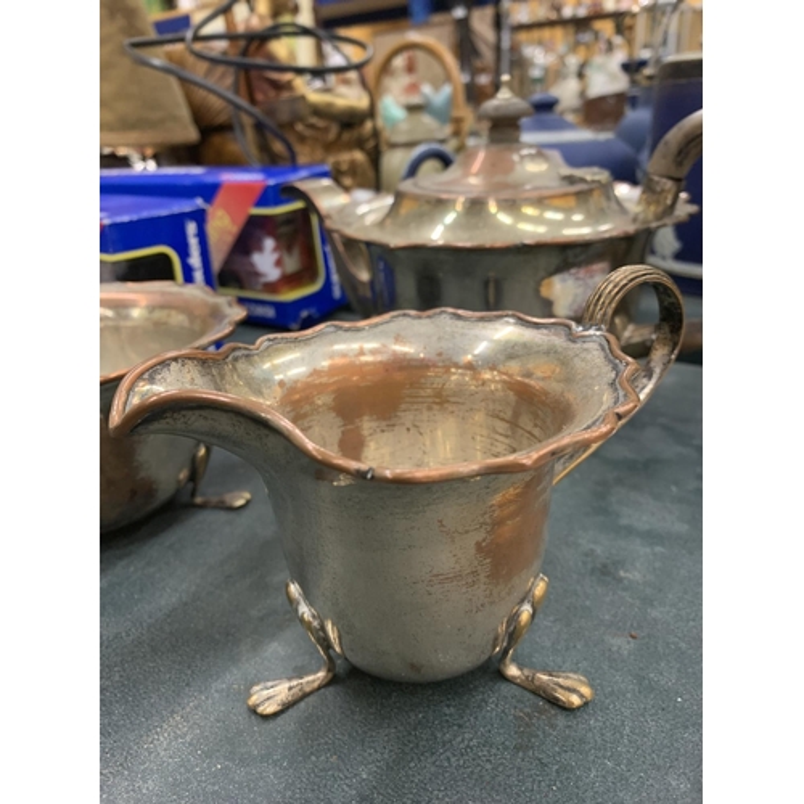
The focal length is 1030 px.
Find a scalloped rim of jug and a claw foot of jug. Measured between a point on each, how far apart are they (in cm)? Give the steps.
Scalloped rim of jug: pixel (380, 471), depth ≈ 21.0 cm
Claw foot of jug: pixel (541, 679), depth ≈ 27.1 cm
Offset in the image plane ≈ 7.2 cm
Depth offset = 27.1 - 21.0 = 6.1 cm
Total distance = √(offset in the image plane² + depth offset²) = √(7.2² + 6.1²) = 9.4 cm
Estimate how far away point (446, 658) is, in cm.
25.3
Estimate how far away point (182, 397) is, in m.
0.220
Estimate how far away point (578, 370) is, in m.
0.254
